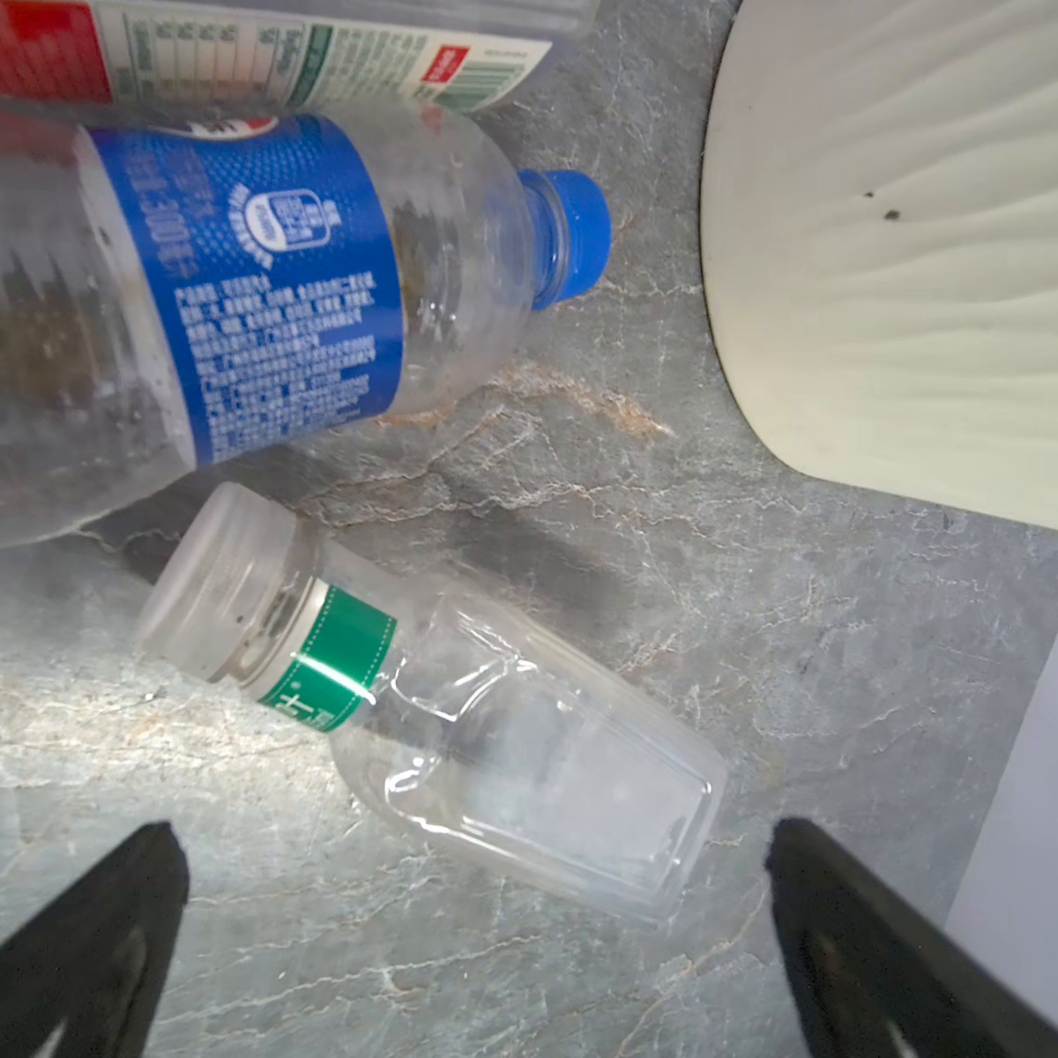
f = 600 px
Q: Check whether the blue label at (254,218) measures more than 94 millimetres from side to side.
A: nope
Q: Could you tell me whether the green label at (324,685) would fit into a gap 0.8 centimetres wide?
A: nope
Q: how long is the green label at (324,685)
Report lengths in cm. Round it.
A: About 3 centimetres, I think.
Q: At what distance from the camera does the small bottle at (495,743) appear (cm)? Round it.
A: Roughly 15 centimetres from the viewpoint.
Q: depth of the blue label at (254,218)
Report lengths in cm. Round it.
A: Roughly 10 centimetres.
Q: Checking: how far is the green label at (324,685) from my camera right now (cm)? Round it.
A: Around 13 centimetres.
